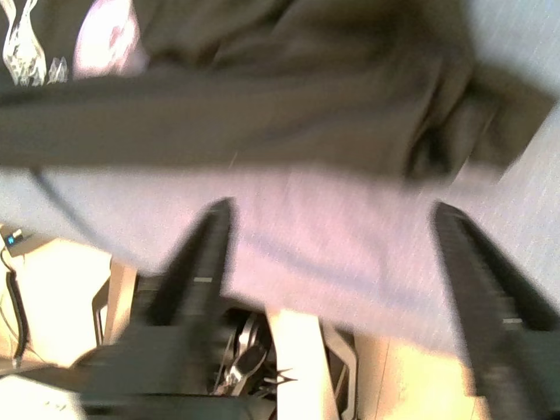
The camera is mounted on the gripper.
Question: Please report the distance between the lens and the garment at [279, 116]. I need it in m.
Answer: Close to 0.210 m.

Question: Measure the spot at pixel [540, 219] to the garment at [279, 116], straight line. I need it in m.
Answer: It's about 0.146 m.

Question: depth of the spot at pixel [499, 131]
I need it in m.
Answer: I'd estimate 0.177 m.

Question: Along the viewing direction, how far away is the spot at pixel [514, 53] (m)?
Answer: Approximately 0.170 m.

Question: Is the spot at pixel [242, 165] less than 0.3 m out from the lens? Yes or no?
Answer: Yes

Question: Depth estimate for the spot at pixel [466, 47], please. I need it in m.
Answer: The camera is 0.176 m from the spot at pixel [466, 47].

Question: Can you estimate how far the spot at pixel [516, 219] is from the spot at pixel [497, 132] (m)?
Answer: Best guess: 0.046 m.

Question: If you stretched a string from the spot at pixel [499, 131] straight to the spot at pixel [514, 53], how long would it be (m)?
Answer: approx 0.036 m

